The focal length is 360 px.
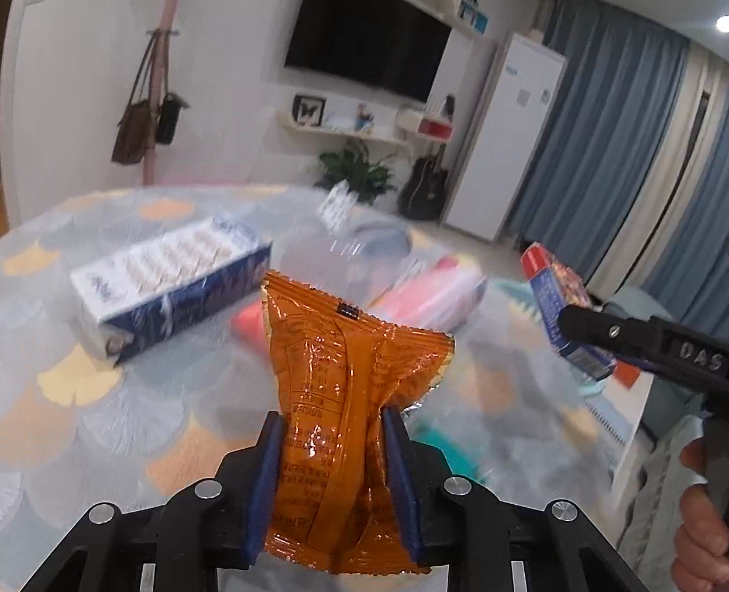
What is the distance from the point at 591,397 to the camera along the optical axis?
87.6cm

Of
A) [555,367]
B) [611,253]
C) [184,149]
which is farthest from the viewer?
[611,253]

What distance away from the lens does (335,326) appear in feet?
0.427

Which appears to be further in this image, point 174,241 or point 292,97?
point 292,97

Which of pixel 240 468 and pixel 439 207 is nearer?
pixel 240 468

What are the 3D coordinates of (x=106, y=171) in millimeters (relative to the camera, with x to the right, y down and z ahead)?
(-1128, -595, 1241)

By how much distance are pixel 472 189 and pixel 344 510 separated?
2.785m

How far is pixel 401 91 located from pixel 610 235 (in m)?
1.829

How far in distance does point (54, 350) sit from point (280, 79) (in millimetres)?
1805

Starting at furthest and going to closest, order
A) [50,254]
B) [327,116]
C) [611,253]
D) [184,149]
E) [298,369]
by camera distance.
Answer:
[611,253] → [327,116] → [184,149] → [50,254] → [298,369]

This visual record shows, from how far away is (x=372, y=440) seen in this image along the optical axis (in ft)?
0.351

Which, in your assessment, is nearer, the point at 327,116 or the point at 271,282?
the point at 271,282

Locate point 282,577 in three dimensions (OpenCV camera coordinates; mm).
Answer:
(-33, 120, 117)

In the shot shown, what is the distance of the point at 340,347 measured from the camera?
0.124 meters

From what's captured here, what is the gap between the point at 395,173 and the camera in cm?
247.0

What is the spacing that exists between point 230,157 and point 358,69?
0.850m

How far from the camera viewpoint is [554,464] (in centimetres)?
21.0

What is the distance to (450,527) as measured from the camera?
6.3 cm

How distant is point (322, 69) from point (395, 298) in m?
1.814

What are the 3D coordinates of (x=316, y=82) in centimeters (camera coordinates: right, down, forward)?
(-22.9, -115.3, 168.3)

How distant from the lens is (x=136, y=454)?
137 mm

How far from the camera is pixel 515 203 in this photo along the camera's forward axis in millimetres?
2795

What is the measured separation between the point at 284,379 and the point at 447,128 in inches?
101.83
